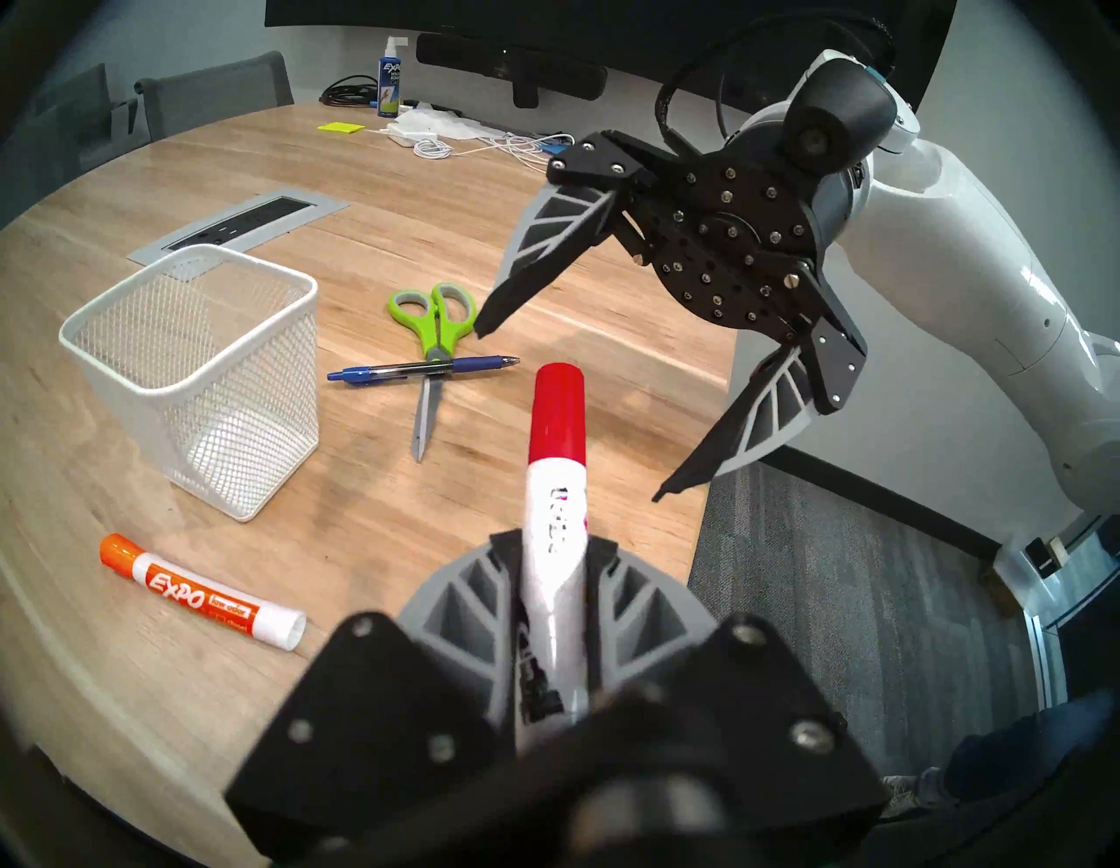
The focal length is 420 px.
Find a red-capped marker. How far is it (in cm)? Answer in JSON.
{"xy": [556, 485], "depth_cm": 11.3}
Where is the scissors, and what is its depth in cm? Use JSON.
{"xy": [434, 340], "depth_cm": 34.3}
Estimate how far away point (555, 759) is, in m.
0.051
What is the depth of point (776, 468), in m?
1.476
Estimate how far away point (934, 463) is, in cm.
125.1
